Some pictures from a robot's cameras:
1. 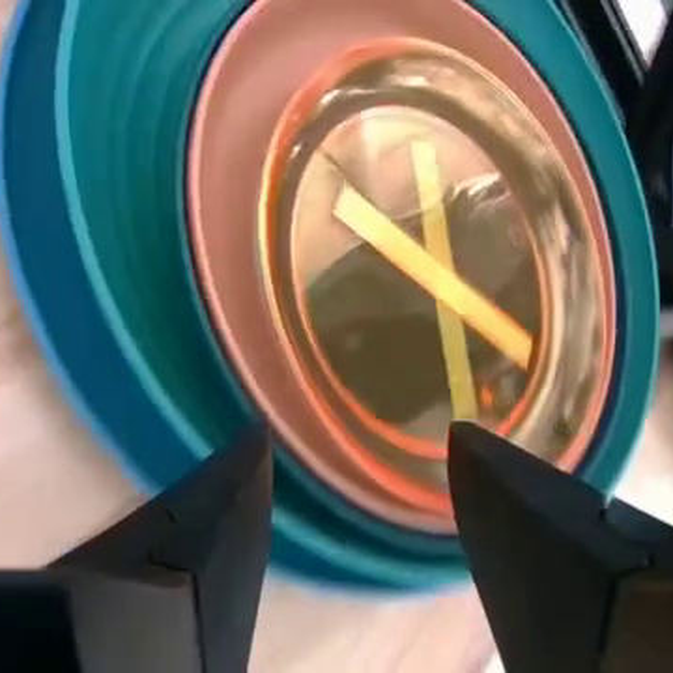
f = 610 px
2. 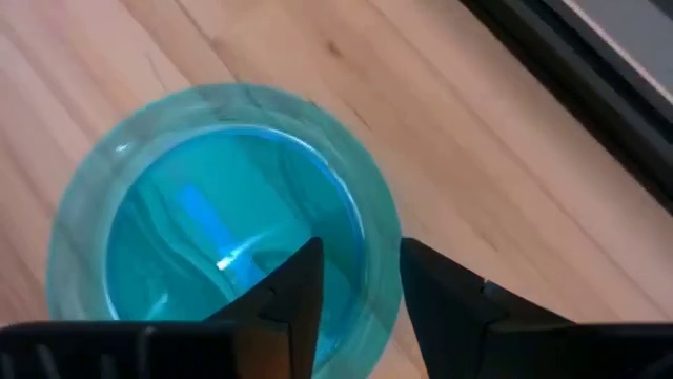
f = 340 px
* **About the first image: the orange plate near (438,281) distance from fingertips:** 107 mm.
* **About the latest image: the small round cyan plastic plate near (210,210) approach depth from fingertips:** 54 mm.
